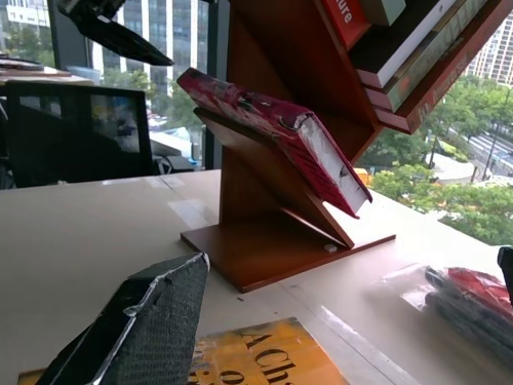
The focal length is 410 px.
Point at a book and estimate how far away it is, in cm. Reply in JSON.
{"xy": [275, 125], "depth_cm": 34.6}
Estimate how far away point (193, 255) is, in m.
0.091
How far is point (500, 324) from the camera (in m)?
0.363
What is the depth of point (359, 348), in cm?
37.2
